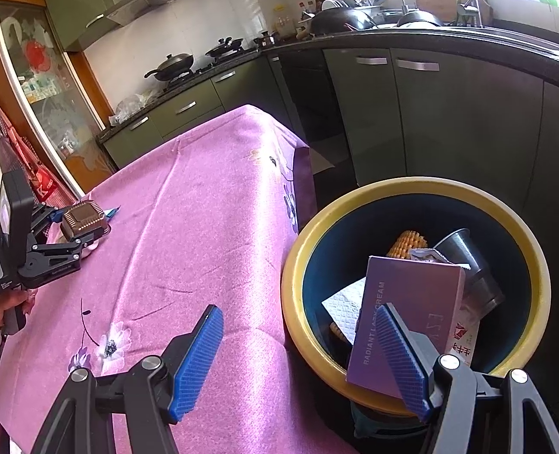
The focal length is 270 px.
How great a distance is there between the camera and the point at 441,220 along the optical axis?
252mm

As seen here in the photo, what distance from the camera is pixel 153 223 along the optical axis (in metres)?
0.296

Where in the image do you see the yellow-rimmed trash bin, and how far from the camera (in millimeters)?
(514,227), 173 millimeters

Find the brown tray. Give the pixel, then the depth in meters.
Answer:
[83, 220], 0.299 meters

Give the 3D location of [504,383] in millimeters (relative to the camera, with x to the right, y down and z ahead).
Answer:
(75, 51, 53)

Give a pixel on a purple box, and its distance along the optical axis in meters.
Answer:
(406, 304), 0.124 meters

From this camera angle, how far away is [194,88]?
1.524m

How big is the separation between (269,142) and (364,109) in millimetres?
604

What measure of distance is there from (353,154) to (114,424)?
3.782 ft

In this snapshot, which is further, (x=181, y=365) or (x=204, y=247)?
(x=204, y=247)

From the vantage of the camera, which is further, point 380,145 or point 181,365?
point 380,145

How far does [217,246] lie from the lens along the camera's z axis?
21.7 cm

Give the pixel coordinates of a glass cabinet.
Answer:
(40,102)

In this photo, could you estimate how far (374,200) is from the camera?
0.903 feet

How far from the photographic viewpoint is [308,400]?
0.151m

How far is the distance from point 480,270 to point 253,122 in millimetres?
372

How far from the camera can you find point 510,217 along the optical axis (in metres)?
0.178

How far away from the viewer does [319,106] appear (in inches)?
46.14

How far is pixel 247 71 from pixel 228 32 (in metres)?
0.628

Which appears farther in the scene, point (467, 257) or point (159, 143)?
point (159, 143)

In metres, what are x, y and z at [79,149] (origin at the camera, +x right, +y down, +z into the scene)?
(-1.232, -0.493, 1.244)
